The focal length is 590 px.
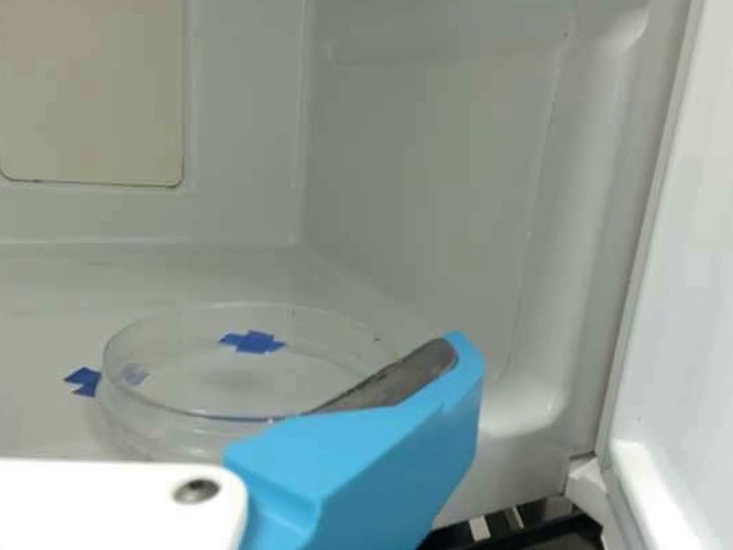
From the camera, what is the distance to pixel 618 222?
193mm

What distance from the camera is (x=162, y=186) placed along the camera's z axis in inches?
15.06

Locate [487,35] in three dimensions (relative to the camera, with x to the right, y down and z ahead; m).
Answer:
(0.050, -0.098, 0.242)

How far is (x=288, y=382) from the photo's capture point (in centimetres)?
21.8

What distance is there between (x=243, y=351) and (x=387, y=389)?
0.152m

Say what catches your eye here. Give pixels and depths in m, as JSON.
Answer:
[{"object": "petri dish", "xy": [221, 383], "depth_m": 0.213}]

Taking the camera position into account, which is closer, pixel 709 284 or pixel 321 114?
pixel 709 284

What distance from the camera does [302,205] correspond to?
0.416 metres

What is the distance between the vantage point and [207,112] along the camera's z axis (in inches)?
14.97

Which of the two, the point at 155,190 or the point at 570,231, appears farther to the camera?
the point at 155,190

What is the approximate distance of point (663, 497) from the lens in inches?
5.98

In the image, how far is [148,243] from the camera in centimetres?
38.6

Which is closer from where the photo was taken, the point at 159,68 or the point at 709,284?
the point at 709,284

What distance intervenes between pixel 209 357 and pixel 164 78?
0.695 ft

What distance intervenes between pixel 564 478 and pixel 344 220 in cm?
20.2

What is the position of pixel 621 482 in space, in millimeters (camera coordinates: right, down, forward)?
(73, 59, 168)

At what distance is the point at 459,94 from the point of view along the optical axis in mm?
261

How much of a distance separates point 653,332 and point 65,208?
33.2 cm
